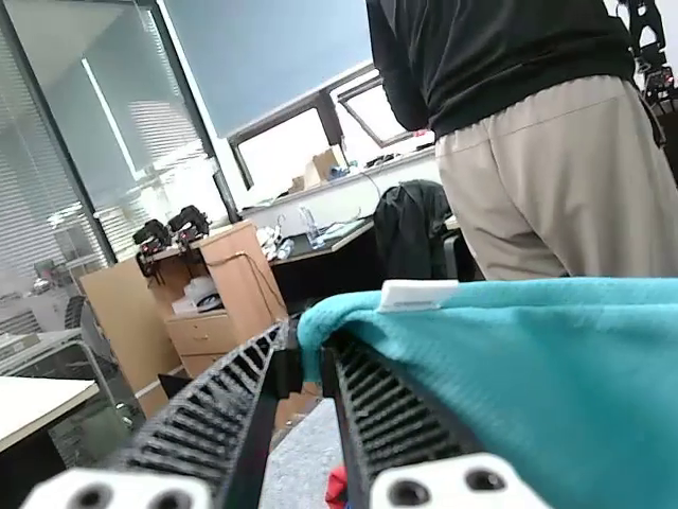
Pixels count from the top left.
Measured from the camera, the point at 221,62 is 3.57 m away.
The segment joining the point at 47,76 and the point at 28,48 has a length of 0.21 m.
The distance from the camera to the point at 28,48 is 3.17 m.
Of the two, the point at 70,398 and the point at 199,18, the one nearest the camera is the point at 70,398.
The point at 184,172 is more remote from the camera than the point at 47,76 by 0.56 m.
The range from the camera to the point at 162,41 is 3.83 m.
